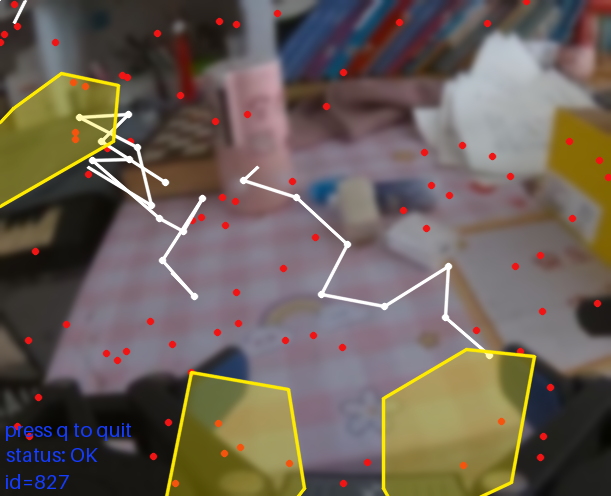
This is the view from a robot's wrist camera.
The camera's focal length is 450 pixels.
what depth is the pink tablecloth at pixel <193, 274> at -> around 43.2 centimeters
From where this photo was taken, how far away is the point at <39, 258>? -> around 50.5 centimeters
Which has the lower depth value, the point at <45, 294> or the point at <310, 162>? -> the point at <310, 162>
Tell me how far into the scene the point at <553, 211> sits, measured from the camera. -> around 43.8 centimeters
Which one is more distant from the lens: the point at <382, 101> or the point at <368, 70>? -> the point at <368, 70>
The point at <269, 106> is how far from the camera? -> around 44.7 centimeters
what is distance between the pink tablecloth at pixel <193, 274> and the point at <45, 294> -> around 81.8 centimeters
